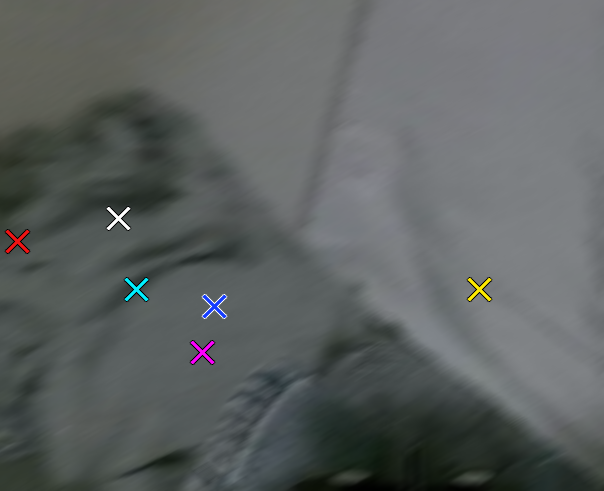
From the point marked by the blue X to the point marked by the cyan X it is 49 mm.
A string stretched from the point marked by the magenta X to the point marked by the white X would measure 93 mm.
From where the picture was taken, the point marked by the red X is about 341 mm away.
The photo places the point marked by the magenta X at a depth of 337 mm.
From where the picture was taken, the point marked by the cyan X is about 328 mm away.
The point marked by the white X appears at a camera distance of 342 mm.
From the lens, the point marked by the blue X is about 350 mm away.
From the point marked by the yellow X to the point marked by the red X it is 399 mm.
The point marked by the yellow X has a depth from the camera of 538 mm.
